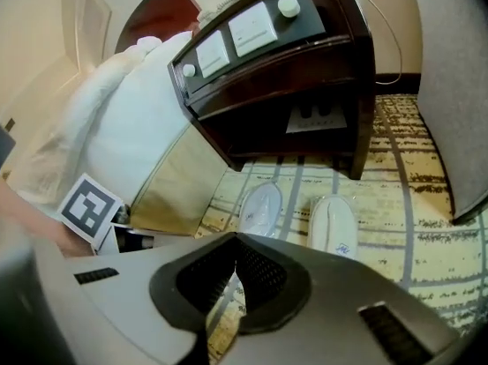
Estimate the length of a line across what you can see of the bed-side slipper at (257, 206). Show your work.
True size: about 11.7 cm
Endpoints: (242, 204), (279, 211)
Size in the image = sqrt((279 - 242)^2 + (211 - 204)^2) = 38 px
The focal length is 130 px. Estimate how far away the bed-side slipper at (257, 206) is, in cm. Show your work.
Depth = focal length * true size / size in the image = 130 * 11.7 / 38 = 40.0 cm
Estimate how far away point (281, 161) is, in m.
0.528
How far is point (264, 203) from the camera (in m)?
0.384
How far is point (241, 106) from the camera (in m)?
0.325
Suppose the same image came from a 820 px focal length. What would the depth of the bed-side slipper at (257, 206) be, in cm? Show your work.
Depth = focal length * true size / size in the image = 820 * 11.7 / 38 = 252.5 cm
